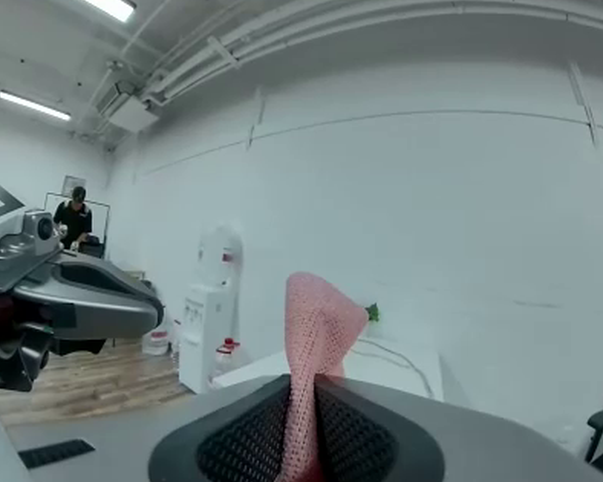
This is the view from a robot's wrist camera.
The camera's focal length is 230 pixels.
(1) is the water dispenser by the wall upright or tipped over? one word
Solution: Upright
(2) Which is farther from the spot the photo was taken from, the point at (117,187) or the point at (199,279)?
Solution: The point at (117,187)
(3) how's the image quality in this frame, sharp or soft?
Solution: It's a bit soft, with little fine detail in the background.
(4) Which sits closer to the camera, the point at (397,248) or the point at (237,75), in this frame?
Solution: The point at (397,248)
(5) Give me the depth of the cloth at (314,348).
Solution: 0.10m
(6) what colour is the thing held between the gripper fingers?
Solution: Light pink
